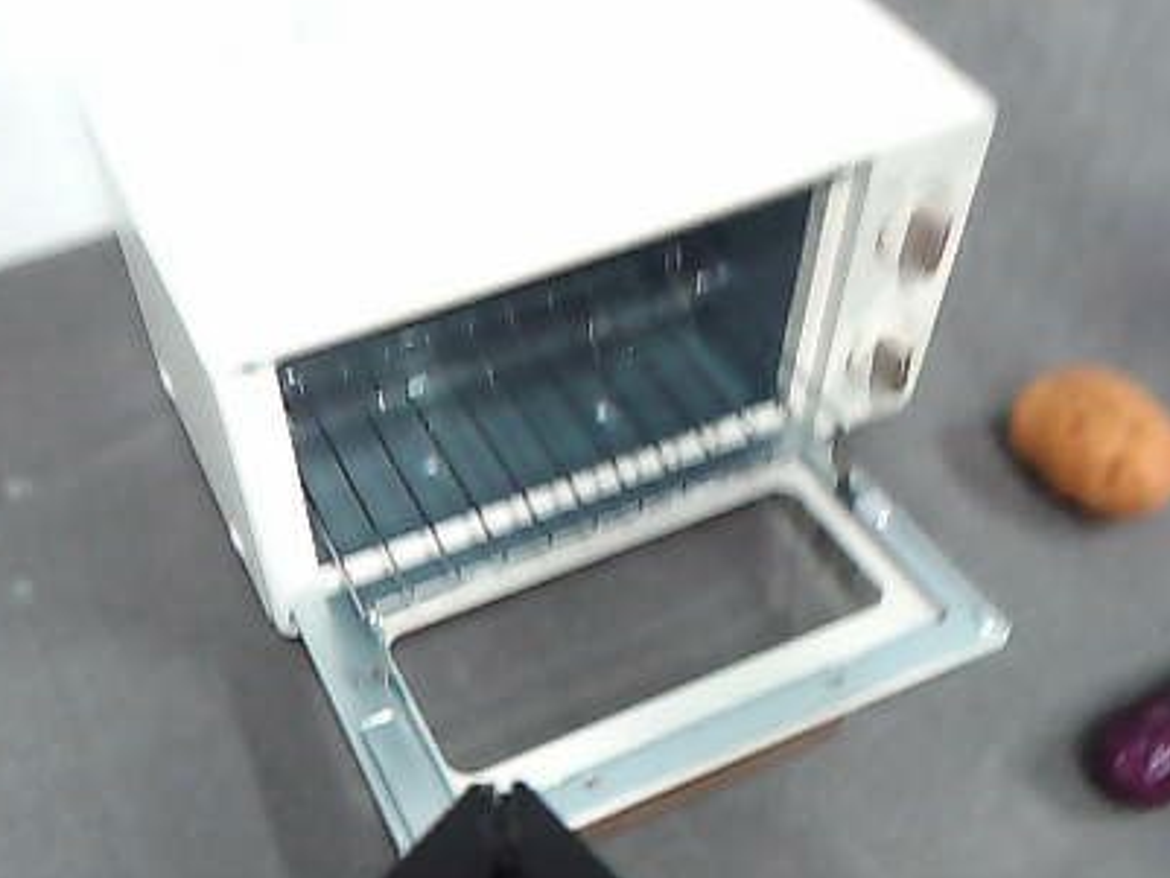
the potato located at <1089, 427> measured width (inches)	3.6
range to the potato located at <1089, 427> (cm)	66.3
